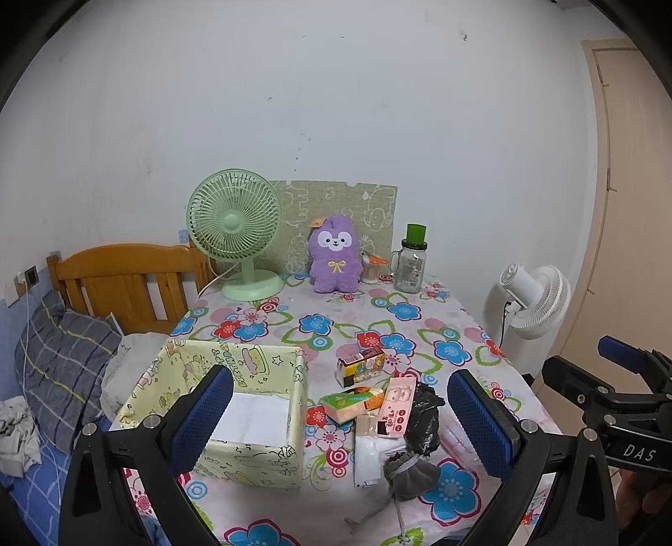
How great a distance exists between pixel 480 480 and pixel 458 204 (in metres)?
0.781

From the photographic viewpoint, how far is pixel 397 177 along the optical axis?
0.709 meters

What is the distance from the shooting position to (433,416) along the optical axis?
11.26 inches

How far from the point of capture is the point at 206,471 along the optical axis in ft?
0.687

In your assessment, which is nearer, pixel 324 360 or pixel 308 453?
pixel 308 453

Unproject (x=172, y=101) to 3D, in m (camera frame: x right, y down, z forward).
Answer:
(-0.518, -0.601, 0.508)

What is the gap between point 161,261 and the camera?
2.304 ft

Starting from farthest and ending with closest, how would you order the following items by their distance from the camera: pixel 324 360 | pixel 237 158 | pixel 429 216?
1. pixel 429 216
2. pixel 237 158
3. pixel 324 360

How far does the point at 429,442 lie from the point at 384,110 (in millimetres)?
800

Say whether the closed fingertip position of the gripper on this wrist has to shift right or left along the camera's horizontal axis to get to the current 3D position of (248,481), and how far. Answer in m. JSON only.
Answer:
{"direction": "left", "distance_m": 0.099}

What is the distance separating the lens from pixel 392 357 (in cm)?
45.7

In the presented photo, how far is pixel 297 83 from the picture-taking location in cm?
55.3

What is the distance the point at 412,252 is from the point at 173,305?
801 millimetres

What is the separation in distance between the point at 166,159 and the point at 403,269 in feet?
2.635

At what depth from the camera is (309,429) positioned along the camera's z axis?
0.312 metres

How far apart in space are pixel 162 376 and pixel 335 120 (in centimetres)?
73.1

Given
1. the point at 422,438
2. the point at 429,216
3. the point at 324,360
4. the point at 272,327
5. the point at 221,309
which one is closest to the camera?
the point at 422,438

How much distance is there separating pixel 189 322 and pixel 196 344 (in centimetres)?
25.5

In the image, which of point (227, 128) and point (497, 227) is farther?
point (497, 227)

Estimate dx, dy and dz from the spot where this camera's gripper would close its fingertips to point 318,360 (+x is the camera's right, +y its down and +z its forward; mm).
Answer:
(-35, 83, 314)

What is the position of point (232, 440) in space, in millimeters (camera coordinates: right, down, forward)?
(-137, 189, 273)

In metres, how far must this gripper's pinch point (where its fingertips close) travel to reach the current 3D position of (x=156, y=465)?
0.100

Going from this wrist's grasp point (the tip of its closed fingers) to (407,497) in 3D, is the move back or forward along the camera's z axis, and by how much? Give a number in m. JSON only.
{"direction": "forward", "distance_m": 0.075}

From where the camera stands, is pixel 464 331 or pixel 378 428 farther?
pixel 464 331

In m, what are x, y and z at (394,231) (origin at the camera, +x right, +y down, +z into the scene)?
(0.174, -0.194, 0.782)

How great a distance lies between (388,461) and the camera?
0.262m

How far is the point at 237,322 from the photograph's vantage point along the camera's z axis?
53.7cm
